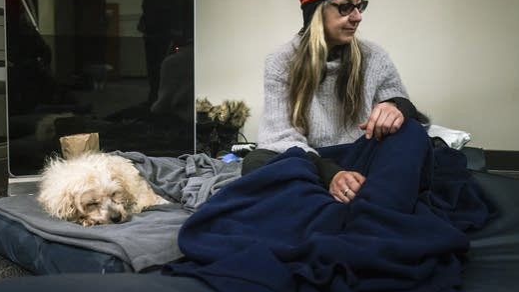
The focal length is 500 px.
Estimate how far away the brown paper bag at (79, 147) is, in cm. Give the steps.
Opposite edges: (60, 148), (99, 142)
True size ≈ 17.3 cm
Apparent size = √((99 − 60)² + (148 − 142)²) = 39 px
Depth = focal length × true size / apparent size = 500 × 17.3 / 39 = 221.8 cm
